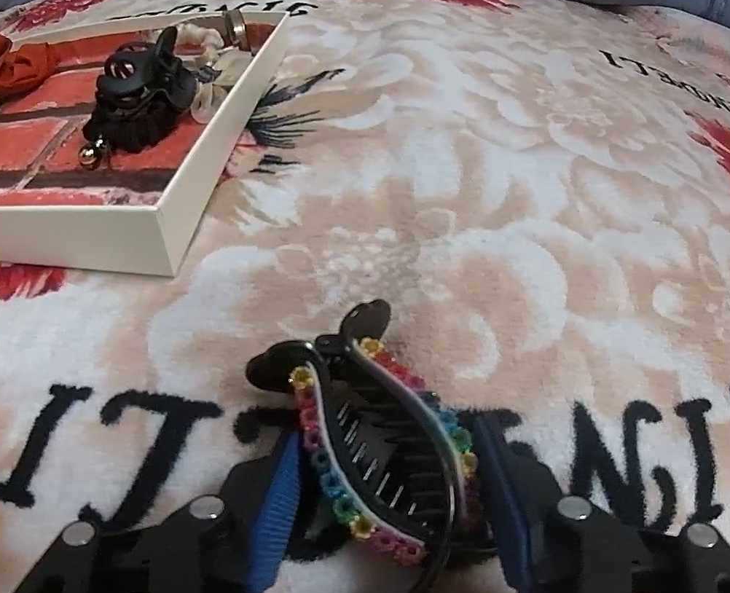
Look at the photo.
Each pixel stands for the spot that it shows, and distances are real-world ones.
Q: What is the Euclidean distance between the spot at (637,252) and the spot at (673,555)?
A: 161 millimetres.
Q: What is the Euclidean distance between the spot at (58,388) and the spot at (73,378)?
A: 7 millimetres.
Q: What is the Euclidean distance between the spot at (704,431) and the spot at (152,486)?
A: 186 millimetres.
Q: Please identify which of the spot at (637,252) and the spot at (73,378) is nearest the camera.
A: The spot at (73,378).
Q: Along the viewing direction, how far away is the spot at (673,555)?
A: 58 millimetres.
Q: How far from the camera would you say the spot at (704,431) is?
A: 125 millimetres.
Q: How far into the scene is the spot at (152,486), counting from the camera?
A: 109 millimetres.
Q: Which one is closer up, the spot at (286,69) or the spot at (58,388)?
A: The spot at (58,388).
